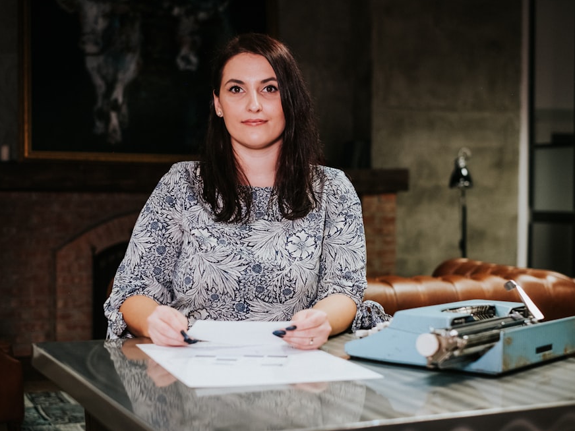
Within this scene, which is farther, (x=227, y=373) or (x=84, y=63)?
(x=84, y=63)

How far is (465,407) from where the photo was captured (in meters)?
1.05

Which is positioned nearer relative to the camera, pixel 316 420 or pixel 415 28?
pixel 316 420

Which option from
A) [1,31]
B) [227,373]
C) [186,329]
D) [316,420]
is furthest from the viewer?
[1,31]

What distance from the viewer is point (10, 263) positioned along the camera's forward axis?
575cm

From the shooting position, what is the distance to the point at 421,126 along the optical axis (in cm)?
692

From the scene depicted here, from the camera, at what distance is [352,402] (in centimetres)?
108

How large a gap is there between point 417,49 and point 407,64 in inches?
6.9

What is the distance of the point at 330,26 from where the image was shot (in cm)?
688

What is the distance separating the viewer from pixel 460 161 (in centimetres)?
641

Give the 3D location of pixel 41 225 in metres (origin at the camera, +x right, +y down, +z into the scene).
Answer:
(-1.83, 0.08, 5.83)

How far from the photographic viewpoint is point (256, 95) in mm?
1872

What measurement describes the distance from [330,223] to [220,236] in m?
0.27

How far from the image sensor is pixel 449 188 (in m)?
7.05

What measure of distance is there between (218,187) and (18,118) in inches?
175

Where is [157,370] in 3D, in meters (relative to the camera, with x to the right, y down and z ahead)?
(-0.22, 0.26, 1.30)

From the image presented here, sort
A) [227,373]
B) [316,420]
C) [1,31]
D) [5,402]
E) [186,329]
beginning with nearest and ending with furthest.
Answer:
1. [316,420]
2. [227,373]
3. [186,329]
4. [5,402]
5. [1,31]

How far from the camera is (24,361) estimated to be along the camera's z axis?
5.65 m

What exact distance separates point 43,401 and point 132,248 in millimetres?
3230

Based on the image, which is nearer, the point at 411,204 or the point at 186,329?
the point at 186,329

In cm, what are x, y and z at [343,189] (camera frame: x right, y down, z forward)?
(14, -7, 196)

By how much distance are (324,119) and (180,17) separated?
1.51 metres

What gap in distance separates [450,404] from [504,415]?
0.24 ft
